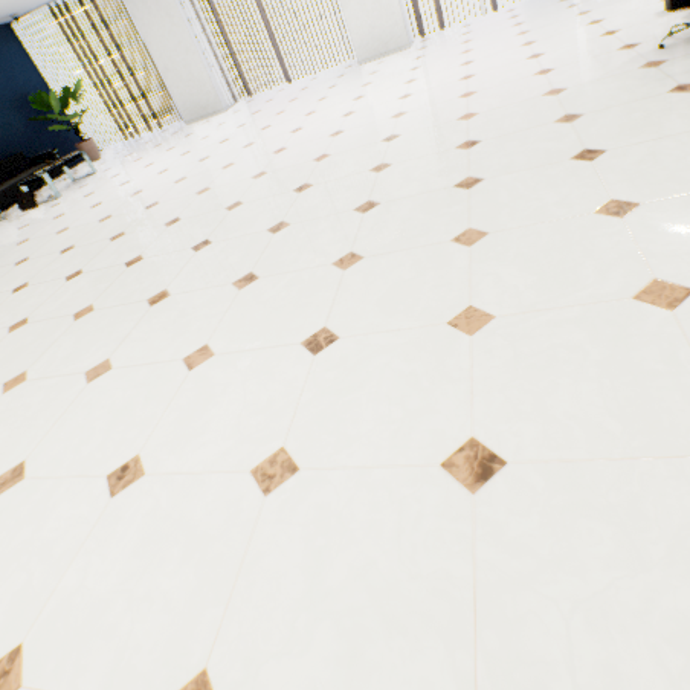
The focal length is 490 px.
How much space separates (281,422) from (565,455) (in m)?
1.11

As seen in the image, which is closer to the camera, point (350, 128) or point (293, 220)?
point (293, 220)

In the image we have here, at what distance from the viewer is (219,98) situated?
31.4ft

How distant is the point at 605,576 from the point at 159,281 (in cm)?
343

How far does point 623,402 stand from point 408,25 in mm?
9140

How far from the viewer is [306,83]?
911cm

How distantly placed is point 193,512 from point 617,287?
193cm

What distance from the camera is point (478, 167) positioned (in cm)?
343

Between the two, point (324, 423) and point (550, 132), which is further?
point (550, 132)

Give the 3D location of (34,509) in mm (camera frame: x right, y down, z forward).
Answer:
(-1383, 716, 2255)

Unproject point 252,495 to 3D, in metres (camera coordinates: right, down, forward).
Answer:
(-0.35, 0.55, 1.89)

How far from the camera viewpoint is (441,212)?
3083 millimetres

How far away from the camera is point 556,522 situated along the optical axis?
1.45 m

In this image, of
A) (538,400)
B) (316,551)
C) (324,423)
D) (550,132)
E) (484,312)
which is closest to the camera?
(316,551)

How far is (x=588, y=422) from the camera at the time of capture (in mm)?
1646

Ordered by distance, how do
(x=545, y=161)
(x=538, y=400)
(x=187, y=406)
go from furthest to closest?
(x=545, y=161), (x=187, y=406), (x=538, y=400)

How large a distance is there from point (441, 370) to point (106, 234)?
15.7 ft

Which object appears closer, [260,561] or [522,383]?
[260,561]

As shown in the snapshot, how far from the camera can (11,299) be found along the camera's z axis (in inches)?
185

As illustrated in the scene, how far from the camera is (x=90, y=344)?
335 cm

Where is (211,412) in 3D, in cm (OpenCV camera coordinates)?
(-63, 31, 234)

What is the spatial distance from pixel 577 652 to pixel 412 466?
672 millimetres

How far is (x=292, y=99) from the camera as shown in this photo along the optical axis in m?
8.15
